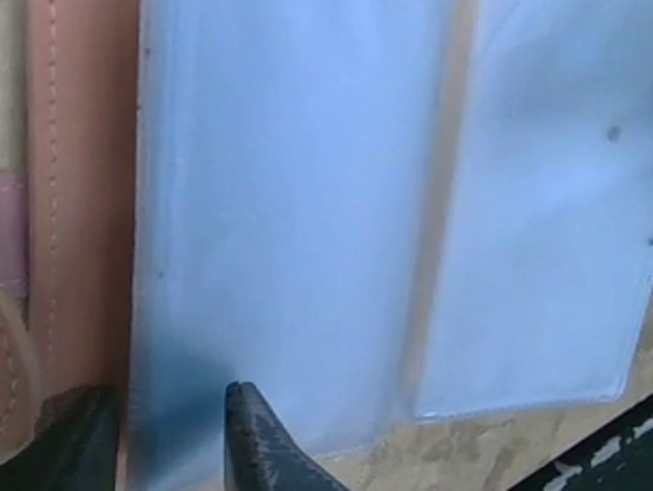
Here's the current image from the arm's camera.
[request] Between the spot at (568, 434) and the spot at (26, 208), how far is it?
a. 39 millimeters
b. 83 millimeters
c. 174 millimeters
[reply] c.
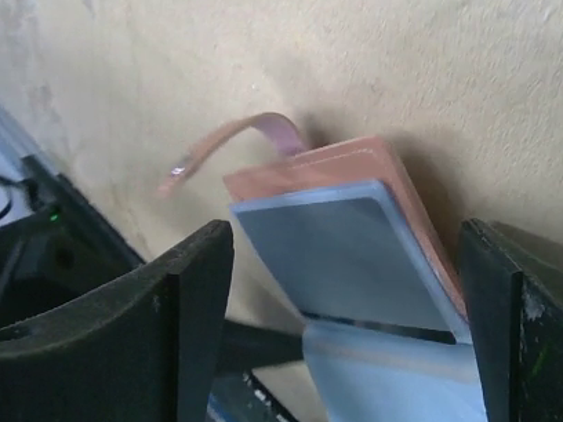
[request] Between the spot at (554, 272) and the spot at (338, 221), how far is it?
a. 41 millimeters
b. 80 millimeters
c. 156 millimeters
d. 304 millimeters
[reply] b.
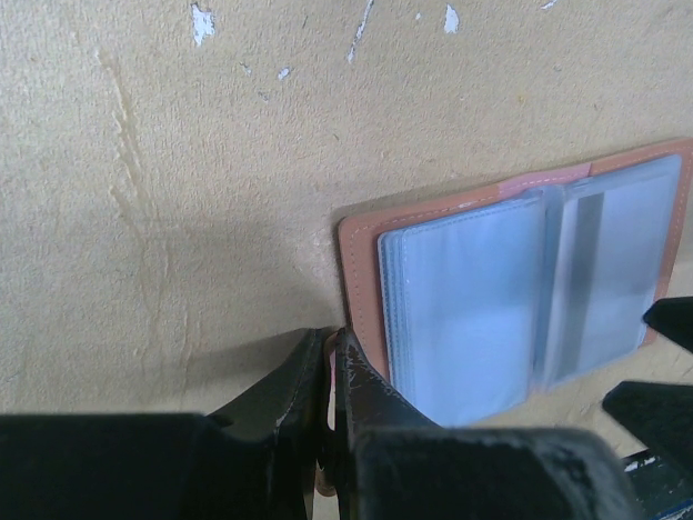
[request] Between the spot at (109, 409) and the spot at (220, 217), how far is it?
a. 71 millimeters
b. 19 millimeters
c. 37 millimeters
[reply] a.
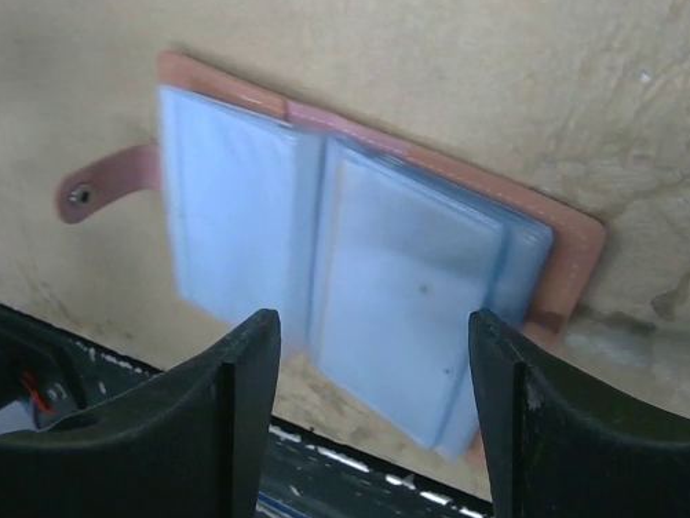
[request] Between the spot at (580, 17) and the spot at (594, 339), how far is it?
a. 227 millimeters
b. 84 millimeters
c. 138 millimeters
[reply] b.
